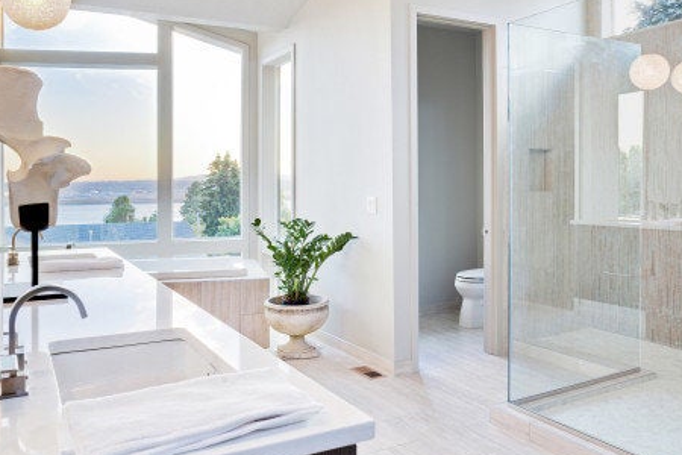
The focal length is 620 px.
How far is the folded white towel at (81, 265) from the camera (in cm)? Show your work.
Endpoints: (40, 266), (123, 264)
Actual span ≈ 34.6 cm
Apparent span = √((123 - 40)² + (266 - 264)²) = 83 px
Distance = focal length × actual span / apparent span = 620 × 34.6 / 83 = 258.5 cm
